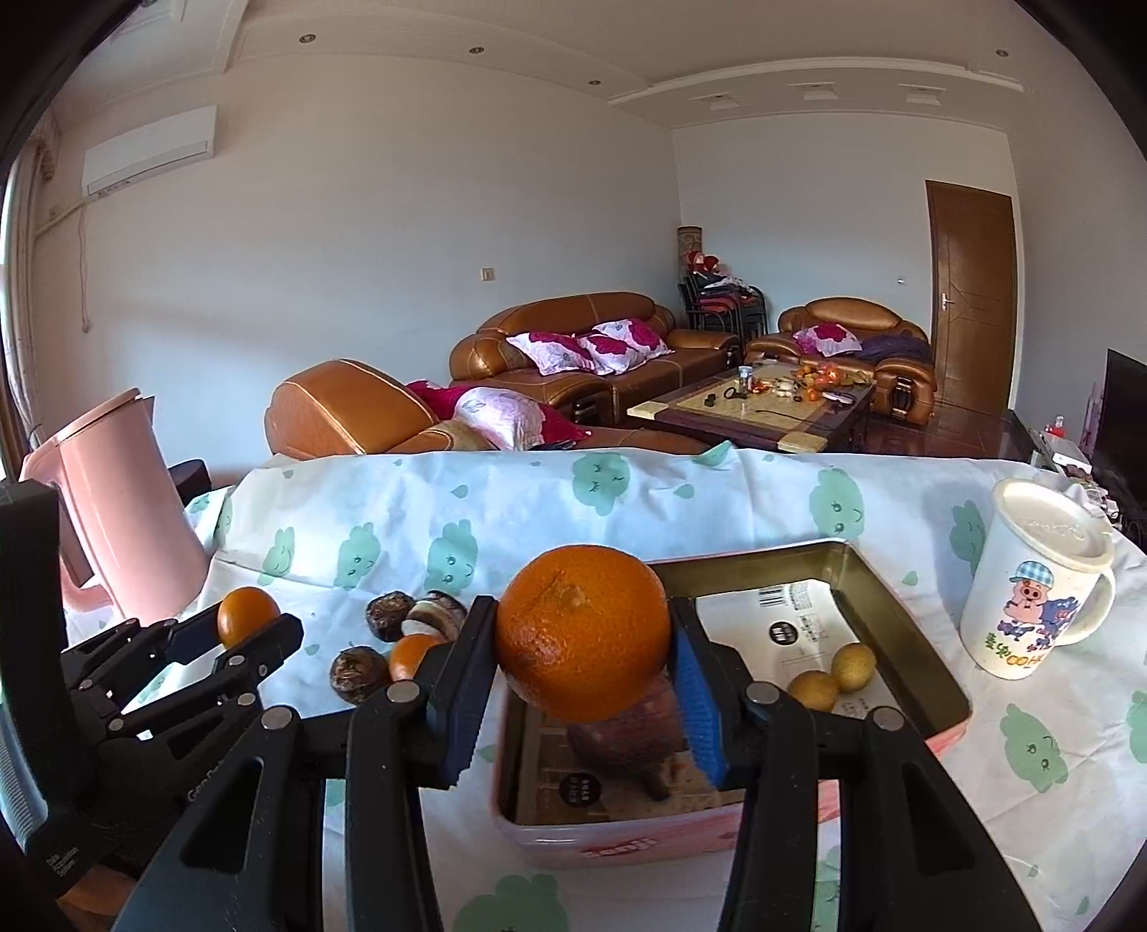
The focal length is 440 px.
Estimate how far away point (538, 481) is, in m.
0.33
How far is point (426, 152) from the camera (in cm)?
203.2
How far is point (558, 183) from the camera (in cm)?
280.7
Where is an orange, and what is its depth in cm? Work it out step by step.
Location: (583, 616)
Opposite edges: (495, 633), (669, 633)
Size in pixels = 669 - 495 = 174 px
True size ≈ 4.2 cm
Depth = focal length * true size / size in pixels = 440 * 4.2 / 174 = 10.6 cm
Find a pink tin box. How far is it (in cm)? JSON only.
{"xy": [782, 606], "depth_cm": 25.2}
